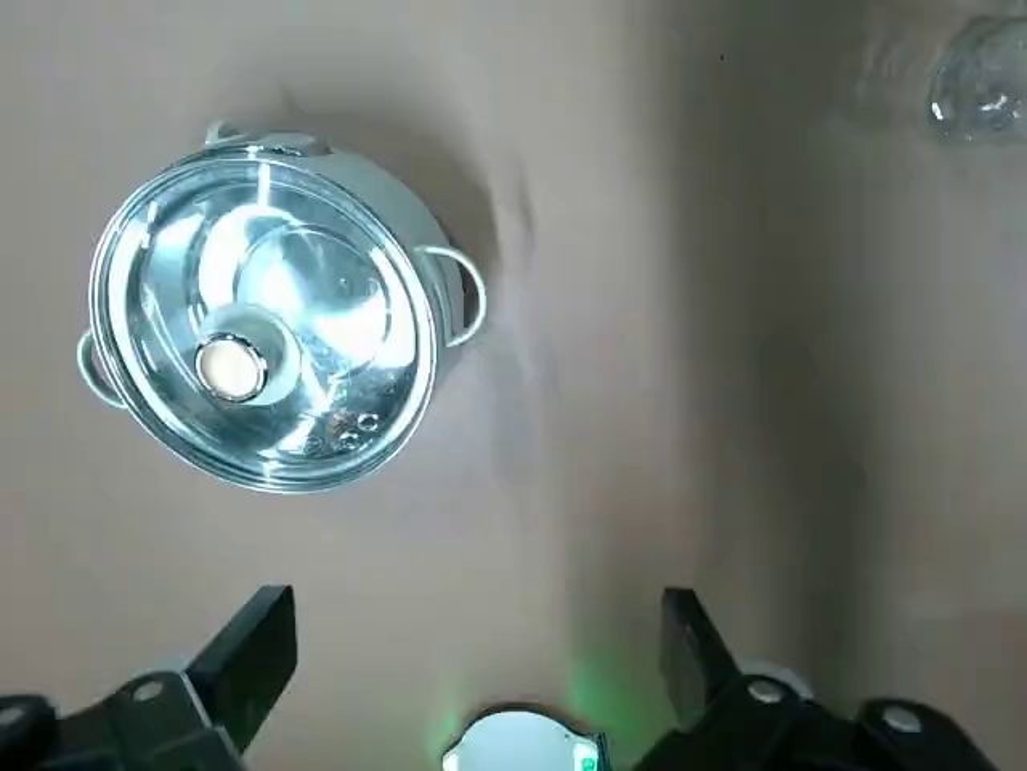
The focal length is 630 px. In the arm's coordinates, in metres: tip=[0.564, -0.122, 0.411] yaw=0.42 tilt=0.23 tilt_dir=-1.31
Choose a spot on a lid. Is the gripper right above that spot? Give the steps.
Lid: pixel (265, 330)
Where the gripper would land: (531, 288)
Gap right in the picture ≈ -0.164 m
Gap up in the picture ≈ 0.004 m
Picture right, in the arm's axes = (cos(yaw), sin(yaw)) = (cos(0.42), sin(0.42)) = (0.913, 0.408)
Picture up, in the arm's axes = (-sin(yaw), cos(yaw)) = (-0.408, 0.913)
Move = gap right · picture right + gap up · picture up = -0.164 · (0.913, 0.408) + 0.004 · (-0.408, 0.913) = (-0.151, -0.063) m
Goal = tip + move = (0.564, -0.122) + (-0.151, -0.063) = (0.413, -0.185) m
Distance to move = √((-0.151)² + (-0.063)²) = 0.164 m
Lined up (within 0.02 m)? 0.164 ≥ 0.02, so no
